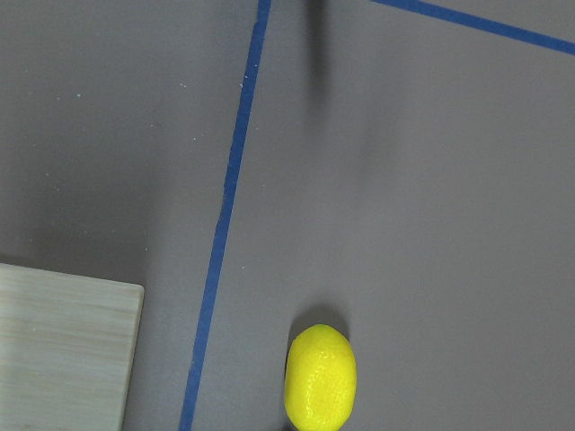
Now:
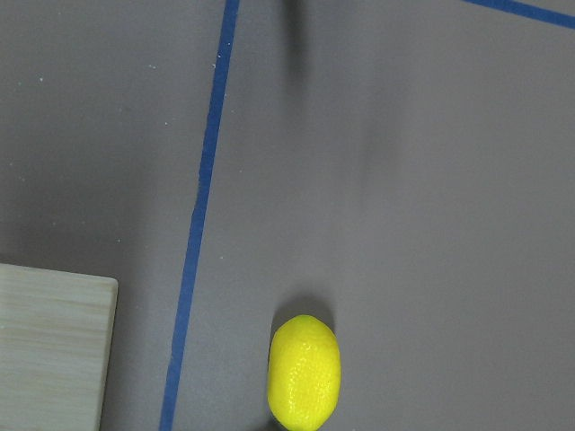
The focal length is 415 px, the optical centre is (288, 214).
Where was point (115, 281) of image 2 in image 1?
[142, 288]
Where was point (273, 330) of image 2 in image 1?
[291, 338]
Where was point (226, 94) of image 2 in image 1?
[252, 113]
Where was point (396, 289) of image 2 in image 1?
[409, 301]
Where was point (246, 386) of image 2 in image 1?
[263, 392]
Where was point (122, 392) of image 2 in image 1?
[144, 396]
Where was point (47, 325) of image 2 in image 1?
[76, 329]
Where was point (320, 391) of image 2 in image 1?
[336, 397]
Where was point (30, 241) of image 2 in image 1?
[62, 247]
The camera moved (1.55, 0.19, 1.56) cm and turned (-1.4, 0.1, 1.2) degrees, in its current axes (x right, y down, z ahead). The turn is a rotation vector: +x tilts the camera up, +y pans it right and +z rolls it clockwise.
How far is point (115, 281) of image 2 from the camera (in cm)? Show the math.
Same point in image 1: (142, 288)
Lens distortion: small
Corrected for the turn = (142, 288) rotated by (1.4, -0.1, -1.2) degrees = (143, 281)
Parallax in x = 143 - 115 = 28 px
Pixels from centre = 143 - 288 = -145 px
Depth = (focal length * move right - pixels from centre * move ahead) / parallax = (415 * 1.55 - (-145) * 1.56) / 28 = (643.25 - (-226.2)) / 28 = 869.45 / 28 = 31.1 cm
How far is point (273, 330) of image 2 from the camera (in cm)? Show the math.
Same point in image 1: (291, 338)
Lens distortion: small
Corrected for the turn = (291, 338) rotated by (1.4, -0.1, -1.2) degrees = (293, 327)
Parallax in x = 293 - 273 = 20 px
Pixels from centre = 293 - 288 = 5 px
Depth = (focal length * move right - pixels from centre * move ahead) / parallax = (415 * 1.55 - 5 * 1.56) / 20 = (643.25 - 7.8) / 20 = 635.45 / 20 = 31.8 cm
